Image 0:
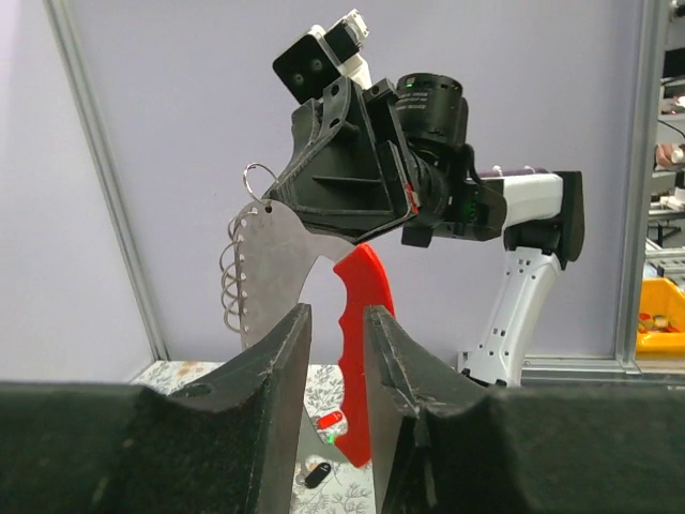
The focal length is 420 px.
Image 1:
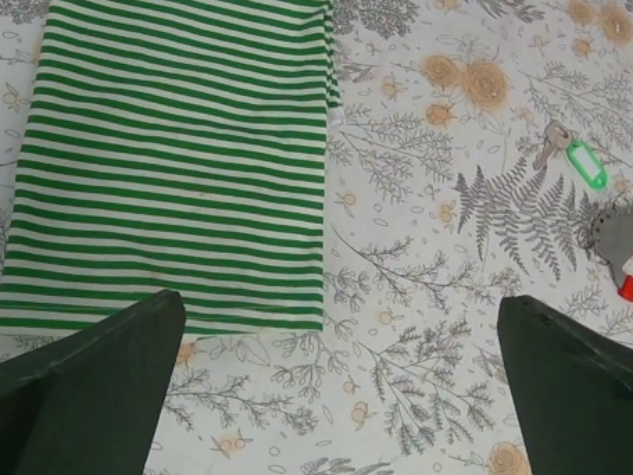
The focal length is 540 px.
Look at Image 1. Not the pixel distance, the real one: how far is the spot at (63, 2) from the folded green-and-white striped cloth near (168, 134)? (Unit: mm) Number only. 110
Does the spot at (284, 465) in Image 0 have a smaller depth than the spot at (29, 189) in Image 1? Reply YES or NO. YES
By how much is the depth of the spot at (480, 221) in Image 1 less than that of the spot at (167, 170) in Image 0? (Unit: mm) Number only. 471
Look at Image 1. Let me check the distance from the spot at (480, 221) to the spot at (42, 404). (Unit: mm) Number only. 378
